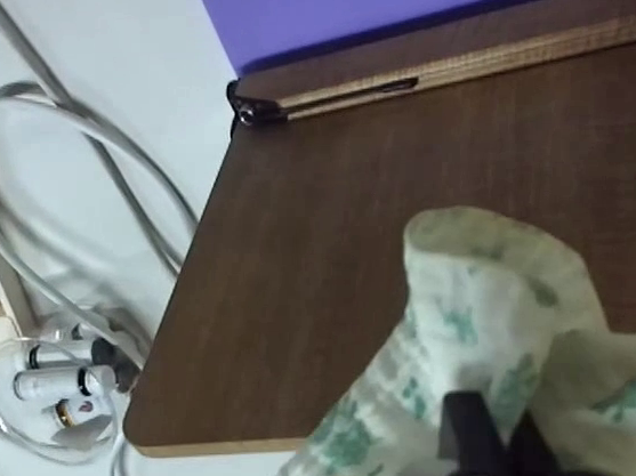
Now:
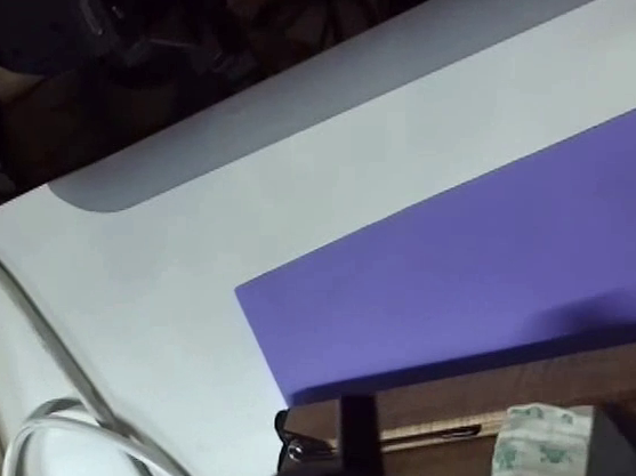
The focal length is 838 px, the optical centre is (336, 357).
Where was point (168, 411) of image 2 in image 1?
[123, 90]
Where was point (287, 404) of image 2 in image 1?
[237, 74]
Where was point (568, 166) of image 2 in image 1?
out of view
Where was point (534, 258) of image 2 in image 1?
out of view
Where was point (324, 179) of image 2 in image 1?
out of view
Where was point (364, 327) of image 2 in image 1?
out of view
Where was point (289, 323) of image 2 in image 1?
out of view
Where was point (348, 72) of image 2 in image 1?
out of view
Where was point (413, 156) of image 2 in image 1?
out of view
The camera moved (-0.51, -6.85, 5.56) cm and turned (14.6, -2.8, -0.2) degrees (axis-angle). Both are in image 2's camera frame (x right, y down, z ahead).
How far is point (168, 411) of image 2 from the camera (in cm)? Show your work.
In image 1: (123, 90)
Lens distortion: small
With the camera's turn undone = (123, 90) rotated by (-14.6, 2.8, 0.2) degrees = (175, 313)
Shift in y = 313 - 411 = -98 px
Pixels from centre = 313 - 357 = -44 px
Depth = (focal length * move down - pixels from centre * move ahead) / shift = (838 * (-6.85) - (-44) * 5.56) / (-98) = (-5740.3 - (-244.64)) / (-98) = -5495.66 / (-98) = 56.1 cm
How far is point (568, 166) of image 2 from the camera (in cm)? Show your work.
In image 1: out of view, so can't triangulate
Depth: about 42.3 cm
